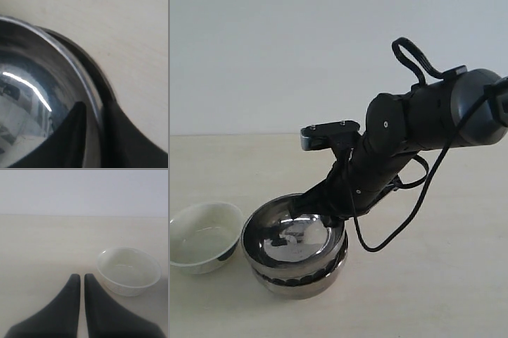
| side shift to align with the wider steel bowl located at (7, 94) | Left by 2.4 inches. |
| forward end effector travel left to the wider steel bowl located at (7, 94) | 1.0 inches. |
